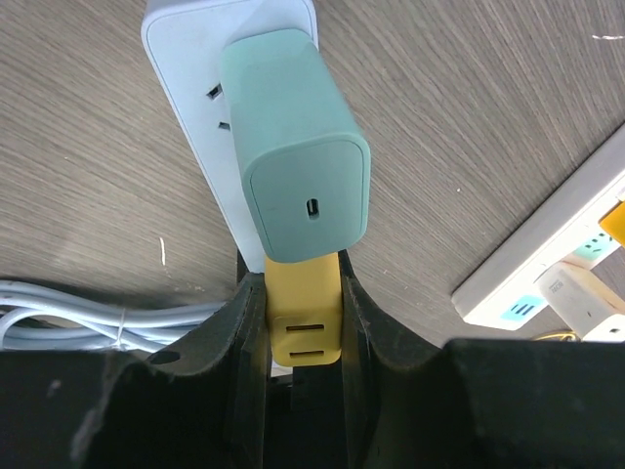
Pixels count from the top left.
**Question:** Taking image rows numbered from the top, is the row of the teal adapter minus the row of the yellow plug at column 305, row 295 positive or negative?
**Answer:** Negative.

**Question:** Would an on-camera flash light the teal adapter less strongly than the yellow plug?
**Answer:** No.

